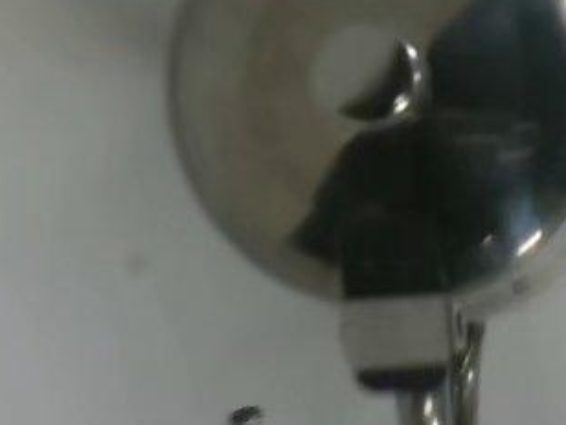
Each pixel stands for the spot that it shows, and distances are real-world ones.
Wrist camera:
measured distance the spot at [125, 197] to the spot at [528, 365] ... 112 millimeters
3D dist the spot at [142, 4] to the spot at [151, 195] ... 50 millimeters
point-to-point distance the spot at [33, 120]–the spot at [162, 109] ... 36 millimeters
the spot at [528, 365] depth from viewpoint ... 267 millimeters
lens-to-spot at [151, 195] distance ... 295 millimeters
